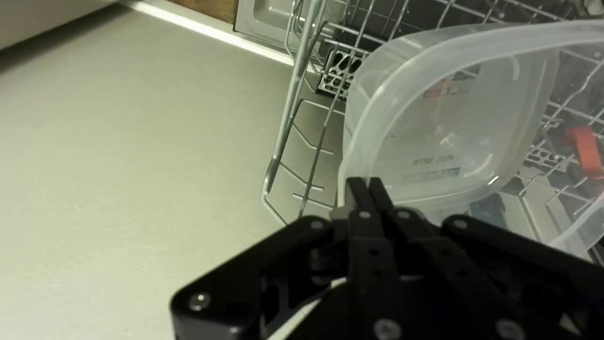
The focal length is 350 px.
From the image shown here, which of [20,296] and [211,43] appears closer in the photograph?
[20,296]

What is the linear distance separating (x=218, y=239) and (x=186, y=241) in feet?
0.131

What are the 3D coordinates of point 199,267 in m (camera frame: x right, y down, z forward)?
(-0.126, 0.118, 0.419)

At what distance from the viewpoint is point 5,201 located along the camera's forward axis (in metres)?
0.423

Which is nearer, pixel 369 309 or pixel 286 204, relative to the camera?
pixel 369 309

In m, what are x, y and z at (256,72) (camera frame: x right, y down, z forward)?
(-0.114, -0.234, 0.825)

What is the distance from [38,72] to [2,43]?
0.210 ft

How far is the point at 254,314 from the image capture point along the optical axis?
8.7 cm

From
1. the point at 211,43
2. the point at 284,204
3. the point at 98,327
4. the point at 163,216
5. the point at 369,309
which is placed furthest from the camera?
the point at 211,43

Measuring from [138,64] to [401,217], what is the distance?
74.4 centimetres

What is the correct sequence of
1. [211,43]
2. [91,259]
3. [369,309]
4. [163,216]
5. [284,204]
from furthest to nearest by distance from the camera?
[211,43], [284,204], [163,216], [91,259], [369,309]

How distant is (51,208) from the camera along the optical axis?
1.410 feet

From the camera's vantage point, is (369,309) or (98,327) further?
(98,327)

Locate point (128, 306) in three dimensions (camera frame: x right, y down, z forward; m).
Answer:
(-0.186, 0.144, 0.366)

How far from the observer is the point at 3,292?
0.349 meters

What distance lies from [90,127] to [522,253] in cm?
61.0

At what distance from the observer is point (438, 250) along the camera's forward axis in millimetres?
99

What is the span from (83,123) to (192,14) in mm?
518

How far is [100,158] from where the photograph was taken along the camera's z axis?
507 mm

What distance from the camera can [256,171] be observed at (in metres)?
0.570

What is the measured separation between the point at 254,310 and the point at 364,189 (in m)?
0.082

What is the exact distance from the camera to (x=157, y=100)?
646 mm

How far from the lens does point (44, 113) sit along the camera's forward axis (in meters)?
0.552
